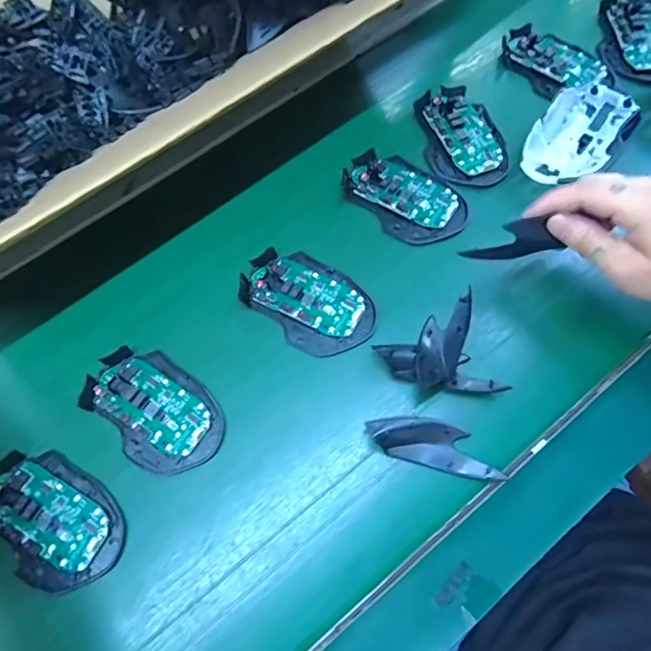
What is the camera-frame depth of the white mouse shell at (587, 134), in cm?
41.8
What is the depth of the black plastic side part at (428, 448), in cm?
34.2
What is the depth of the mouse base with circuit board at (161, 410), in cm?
36.4
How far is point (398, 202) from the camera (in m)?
0.420
